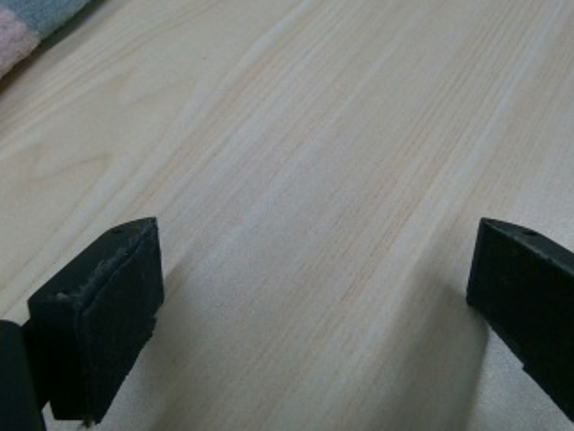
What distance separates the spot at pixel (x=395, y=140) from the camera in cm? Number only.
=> 12.8
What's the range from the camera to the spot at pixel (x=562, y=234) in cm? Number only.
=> 11.3
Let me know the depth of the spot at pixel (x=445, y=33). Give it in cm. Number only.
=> 15.3
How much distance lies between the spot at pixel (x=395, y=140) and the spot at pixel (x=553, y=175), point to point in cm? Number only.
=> 5.0
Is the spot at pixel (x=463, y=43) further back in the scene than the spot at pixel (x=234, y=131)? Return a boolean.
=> True
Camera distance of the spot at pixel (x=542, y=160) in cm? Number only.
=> 12.5
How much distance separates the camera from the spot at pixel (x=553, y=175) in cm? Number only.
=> 12.2
